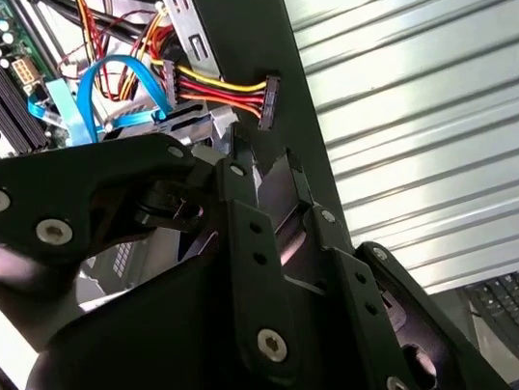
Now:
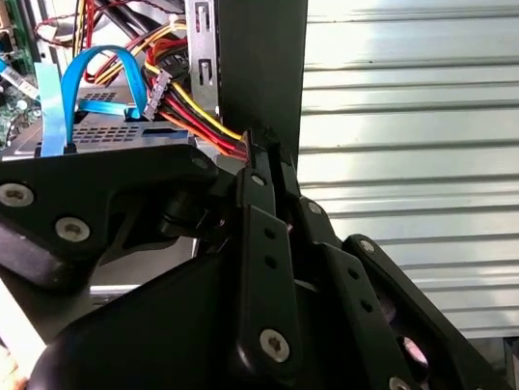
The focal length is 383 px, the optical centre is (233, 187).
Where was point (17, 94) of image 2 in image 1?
[63, 134]
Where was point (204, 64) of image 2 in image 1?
[194, 40]
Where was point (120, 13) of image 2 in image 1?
[121, 29]
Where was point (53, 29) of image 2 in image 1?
[74, 66]
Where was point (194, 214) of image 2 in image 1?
moved
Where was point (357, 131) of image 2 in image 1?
[387, 66]
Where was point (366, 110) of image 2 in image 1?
[389, 42]
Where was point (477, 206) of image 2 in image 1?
out of view
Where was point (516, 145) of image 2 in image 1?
out of view
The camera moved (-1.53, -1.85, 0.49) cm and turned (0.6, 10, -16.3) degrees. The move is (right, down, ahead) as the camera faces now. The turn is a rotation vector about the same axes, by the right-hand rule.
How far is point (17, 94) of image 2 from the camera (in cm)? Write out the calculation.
Same point in image 1: (63, 134)
Lens distortion: small
With the camera's turn undone = (63, 134) rotated by (-0.6, -10, 16.3) degrees = (1, 73)
Disparity in y = 73 - 94 = -21 px
Pixels from centre = 73 - 187 = -114 px
Depth = (focal length * move down - pixels from centre * move ahead) / disparity = (383 * (-1.85) - (-114) * 0.49) / (-21) = (-708.55 - (-55.86)) / (-21) = -652.69 / (-21) = 31.1 cm
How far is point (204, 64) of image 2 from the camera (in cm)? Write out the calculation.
Same point in image 1: (194, 40)
Lens distortion: small
With the camera's turn undone = (194, 40) rotated by (-0.6, -10, 16.3) degrees = (170, 26)
Disparity in y = 26 - 64 = -38 px
Pixels from centre = 26 - 187 = -161 px
Depth = (focal length * move down - pixels from centre * move ahead) / disparity = (383 * (-1.85) - (-161) * 0.49) / (-38) = (-708.55 - (-78.89)) / (-38) = -629.66 / (-38) = 16.6 cm
